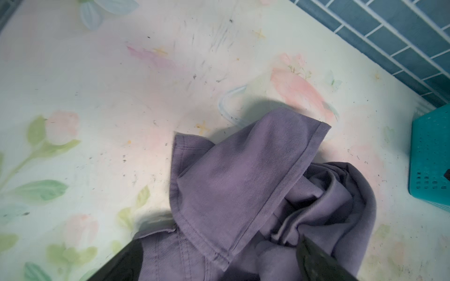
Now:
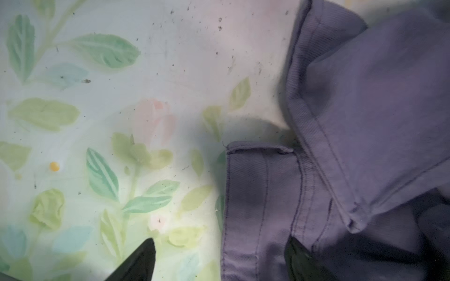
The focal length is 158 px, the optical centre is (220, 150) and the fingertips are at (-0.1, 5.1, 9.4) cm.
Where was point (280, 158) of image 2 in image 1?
[166, 237]
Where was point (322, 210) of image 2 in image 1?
[198, 263]
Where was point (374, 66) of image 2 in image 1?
[212, 172]
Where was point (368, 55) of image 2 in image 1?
[206, 167]
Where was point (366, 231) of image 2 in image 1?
[234, 265]
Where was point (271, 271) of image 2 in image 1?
out of view
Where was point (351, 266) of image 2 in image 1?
out of view
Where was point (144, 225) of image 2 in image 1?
out of view
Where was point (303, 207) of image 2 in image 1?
[185, 265]
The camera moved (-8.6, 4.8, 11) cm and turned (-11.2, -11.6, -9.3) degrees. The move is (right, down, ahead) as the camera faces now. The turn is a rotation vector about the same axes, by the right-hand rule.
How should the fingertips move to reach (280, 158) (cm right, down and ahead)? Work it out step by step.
Match in image 1: (166, 237)
Lens distortion: small
Corrected for the turn = (166, 237) rotated by (11.2, 11.6, 9.3) degrees = (193, 191)
Shift in x = 193 - 280 = -87 px
Pixels from centre = 193 - 220 = -27 px
Depth = (focal length × move right - pixels from centre × move ahead) / shift = (158 × (-8.6) - (-27) × 11) / (-87) = (-1358.8 - (-297)) / (-87) = -1061.8 / (-87) = 12.2 cm
Right of the camera = (x - centre x) × depth / focal length = (280 - 220) × 12.2 / 158 = 4.6 cm
Down from the camera = (y - centre y) × depth / focal length = (158 - 150) × 12.2 / 158 = 0.6 cm
Offset = (right, down, depth) - fingertips = (4.6, 0.6, 12.2) - (-0.1, 5.1, 9.4) = (4.7, -4.5, 2.8) cm
Would closing now pinch that exact spot? no
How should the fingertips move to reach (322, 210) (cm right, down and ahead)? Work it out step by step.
Match in image 1: (198, 263)
Lens distortion: small
Corrected for the turn = (198, 263) rotated by (11.2, 11.6, 9.3) degrees = (217, 218)
Shift in x = 217 - 322 = -105 px
Pixels from centre = 217 - 220 = -3 px
Depth = (focal length × move right - pixels from centre × move ahead) / shift = (158 × (-8.6) - (-3) × 11) / (-105) = (-1358.8 - (-33)) / (-105) = -1325.8 / (-105) = 12.6 cm
Right of the camera ≈ 8.2 cm
Down from the camera ≈ 4.5 cm
Offset = (right, down, depth) - fingertips = (8.2, 4.5, 12.6) - (-0.1, 5.1, 9.4) = (8.3, -0.6, 3.2) cm
Would closing now pinch that exact spot? no
